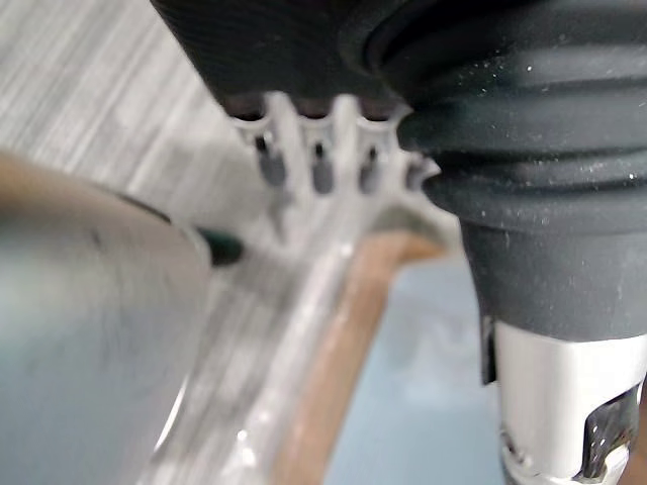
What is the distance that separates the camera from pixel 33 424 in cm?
10.4

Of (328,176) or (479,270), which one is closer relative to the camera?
(479,270)

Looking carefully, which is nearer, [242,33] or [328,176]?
[242,33]

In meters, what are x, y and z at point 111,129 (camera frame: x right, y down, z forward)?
(-0.345, -0.190, 0.477)

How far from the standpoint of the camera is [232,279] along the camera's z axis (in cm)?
54.3

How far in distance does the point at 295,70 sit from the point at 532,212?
0.06m

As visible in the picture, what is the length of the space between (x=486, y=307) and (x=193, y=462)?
2.083ft

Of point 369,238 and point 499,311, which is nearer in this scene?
point 499,311

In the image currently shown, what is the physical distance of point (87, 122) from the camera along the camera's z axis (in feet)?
1.53

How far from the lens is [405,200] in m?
0.68

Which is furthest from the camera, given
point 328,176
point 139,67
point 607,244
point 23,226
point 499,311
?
point 139,67

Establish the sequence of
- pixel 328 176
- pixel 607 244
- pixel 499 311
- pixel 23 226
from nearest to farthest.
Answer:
pixel 607 244
pixel 499 311
pixel 23 226
pixel 328 176

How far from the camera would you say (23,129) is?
0.44 m

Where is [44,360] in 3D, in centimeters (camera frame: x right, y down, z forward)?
(-10.1, 3.8, 10.7)

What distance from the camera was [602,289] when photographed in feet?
0.18

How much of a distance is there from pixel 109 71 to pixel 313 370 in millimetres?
585

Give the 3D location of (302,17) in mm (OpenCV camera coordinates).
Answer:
(-6, -44, 58)

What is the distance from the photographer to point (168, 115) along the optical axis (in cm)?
50.1

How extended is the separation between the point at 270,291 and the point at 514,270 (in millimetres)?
535

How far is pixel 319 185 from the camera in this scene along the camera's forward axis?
16.7cm

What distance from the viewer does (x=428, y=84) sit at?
0.06 metres

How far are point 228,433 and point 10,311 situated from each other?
21.68 inches
